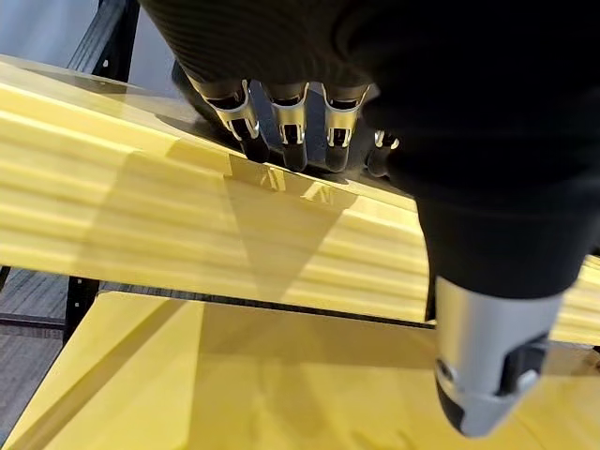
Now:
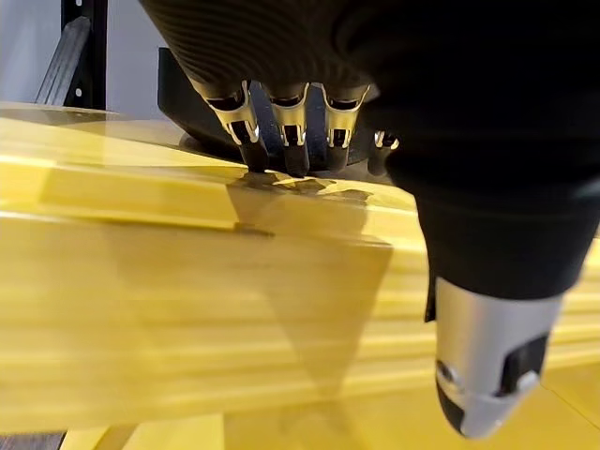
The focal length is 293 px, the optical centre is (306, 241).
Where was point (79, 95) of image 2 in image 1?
[106, 65]
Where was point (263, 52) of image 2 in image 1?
on the gripper
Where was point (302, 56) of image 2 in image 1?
on the gripper
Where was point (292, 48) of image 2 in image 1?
on the gripper
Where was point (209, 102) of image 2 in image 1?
on the gripper
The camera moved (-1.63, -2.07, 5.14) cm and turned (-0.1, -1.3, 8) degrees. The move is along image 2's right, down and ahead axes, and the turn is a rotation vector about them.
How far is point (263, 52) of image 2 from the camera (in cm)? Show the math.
In image 1: it moves with the camera, so can't triangulate
Estimated depth ≈ 7.8 cm
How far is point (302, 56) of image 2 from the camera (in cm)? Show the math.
In image 1: it moves with the camera, so can't triangulate
Estimated depth ≈ 7.8 cm
